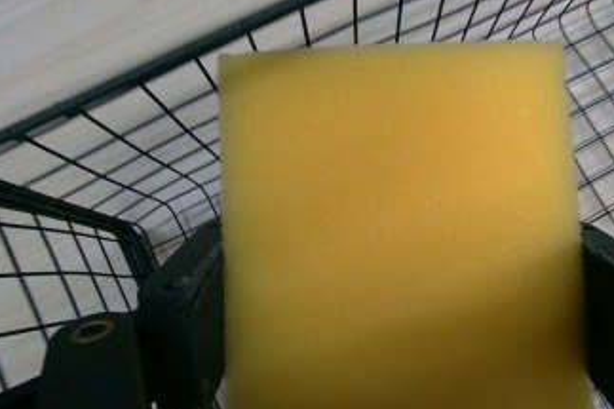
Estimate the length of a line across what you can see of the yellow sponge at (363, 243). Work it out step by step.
Physical size: about 6.2 cm
Opposite edges: (224, 247), (578, 239)
Apparent size = sqrt((578 - 224)^2 + (247 - 239)^2) = 354 px
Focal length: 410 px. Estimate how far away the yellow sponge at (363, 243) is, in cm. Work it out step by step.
Depth = focal length * physical size / apparent size = 410 * 6.2 / 354 = 7.2 cm
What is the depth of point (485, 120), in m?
0.070
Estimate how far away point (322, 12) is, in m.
0.171
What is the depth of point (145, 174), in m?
0.159
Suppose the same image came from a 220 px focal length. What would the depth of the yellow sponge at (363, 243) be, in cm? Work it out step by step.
Depth = focal length * physical size / apparent size = 220 * 6.2 / 354 = 3.9 cm
